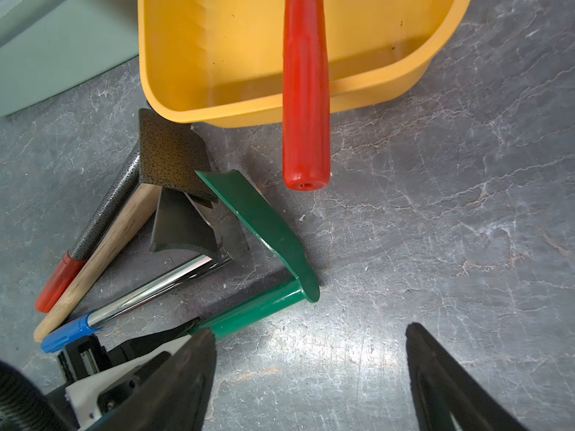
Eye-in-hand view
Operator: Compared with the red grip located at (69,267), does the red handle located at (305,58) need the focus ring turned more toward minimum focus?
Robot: yes
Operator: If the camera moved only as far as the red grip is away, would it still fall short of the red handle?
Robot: no
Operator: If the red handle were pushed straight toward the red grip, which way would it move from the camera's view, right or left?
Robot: left
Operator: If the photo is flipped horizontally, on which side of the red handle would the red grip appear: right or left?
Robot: right
